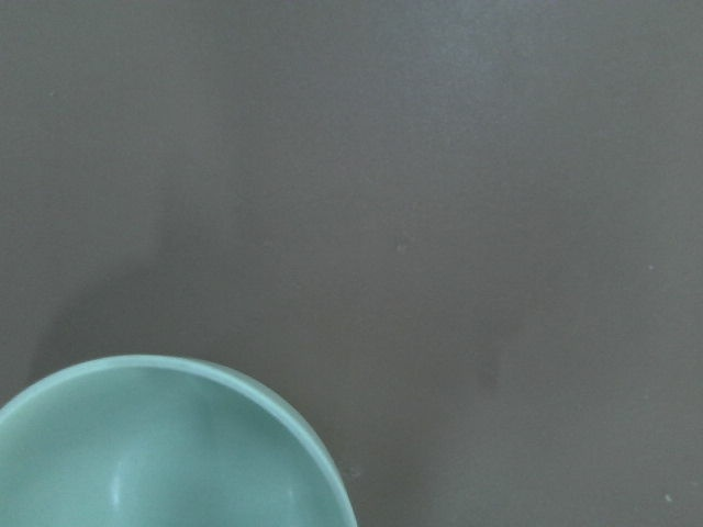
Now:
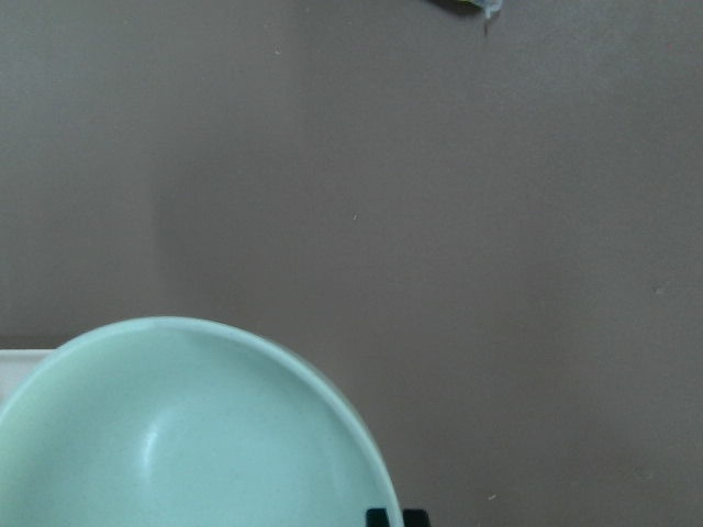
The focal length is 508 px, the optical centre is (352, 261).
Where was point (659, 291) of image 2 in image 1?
[401, 248]
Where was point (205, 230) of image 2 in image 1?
out of view
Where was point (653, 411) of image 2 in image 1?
[371, 393]
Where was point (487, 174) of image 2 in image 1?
[229, 68]
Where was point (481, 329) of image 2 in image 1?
[188, 267]
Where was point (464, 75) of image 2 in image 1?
out of view
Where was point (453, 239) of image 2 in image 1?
[173, 144]
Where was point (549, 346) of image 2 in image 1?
[267, 299]
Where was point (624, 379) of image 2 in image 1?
[346, 350]
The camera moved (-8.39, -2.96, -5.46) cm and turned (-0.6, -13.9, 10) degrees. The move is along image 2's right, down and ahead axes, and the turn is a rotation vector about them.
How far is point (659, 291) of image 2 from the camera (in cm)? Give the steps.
Same point in image 1: (401, 248)
Lens distortion: small
Corrected for the turn = (401, 248) rotated by (0.6, 13.9, -10) degrees = (527, 222)
Disparity in x = 527 - 659 = -132 px
Pixels from centre = 527 - 352 = 175 px
Depth = (focal length × move right - pixels from centre × move ahead) / disparity = (508 × (-8.39) - 175 × (-5.46)) / (-132) = (-4262.12 - (-955.5)) / (-132) = -3306.62 / (-132) = 25.1 cm
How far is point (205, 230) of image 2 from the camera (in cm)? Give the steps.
Same point in image 1: out of view, so can't triangulate
Estimated depth ≈ 32.0 cm
